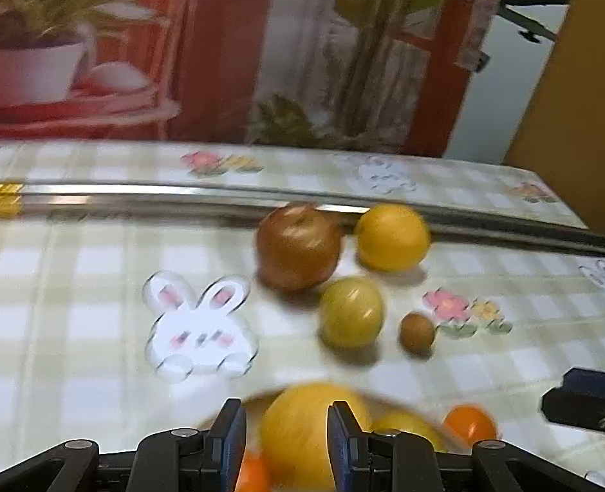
Work out how far the spot at pixel (286, 312) is from the camera's viewpoint.
A) 0.184 m
B) 0.344 m
B
depth from camera for the spot at pixel (149, 61)
A) 0.621 m
B) 0.292 m
A
The spot at pixel (149, 61) from the spot at pixel (286, 312), distance?
A) 0.949 m
B) 0.462 m
C) 1.949 m
B
